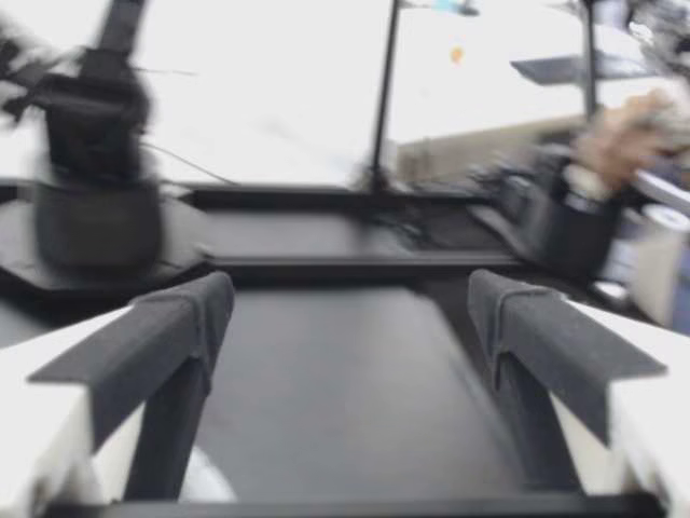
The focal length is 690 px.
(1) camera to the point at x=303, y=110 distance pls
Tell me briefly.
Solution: From the lens, the point at x=303, y=110 is about 104.1 centimetres away.
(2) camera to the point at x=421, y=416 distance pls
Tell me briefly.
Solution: From the lens, the point at x=421, y=416 is about 55.1 centimetres away.
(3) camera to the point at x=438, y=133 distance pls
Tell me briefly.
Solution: From the lens, the point at x=438, y=133 is about 110.1 centimetres away.
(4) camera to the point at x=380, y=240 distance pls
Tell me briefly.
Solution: From the lens, the point at x=380, y=240 is about 80.0 centimetres away.
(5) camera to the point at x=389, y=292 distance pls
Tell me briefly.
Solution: From the lens, the point at x=389, y=292 is about 70.1 centimetres away.
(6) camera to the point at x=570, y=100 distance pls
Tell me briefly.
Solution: From the lens, the point at x=570, y=100 is about 137.6 centimetres away.
